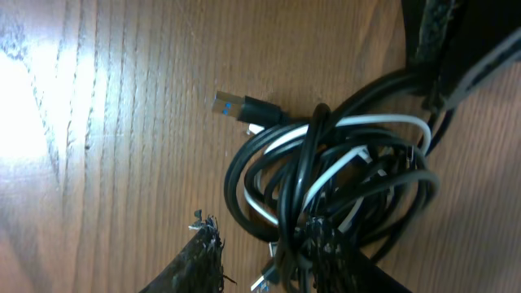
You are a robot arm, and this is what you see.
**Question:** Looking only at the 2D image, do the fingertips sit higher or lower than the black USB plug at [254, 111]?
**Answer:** In the 2D image, the fingertips appear lower than the black USB plug at [254, 111].

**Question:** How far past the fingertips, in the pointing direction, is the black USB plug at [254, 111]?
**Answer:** Looks like 0.076 metres.

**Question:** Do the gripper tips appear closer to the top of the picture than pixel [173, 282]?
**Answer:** Yes.

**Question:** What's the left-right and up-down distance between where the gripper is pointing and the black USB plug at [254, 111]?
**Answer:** Jog 0.003 metres to the left and 0.025 metres up.

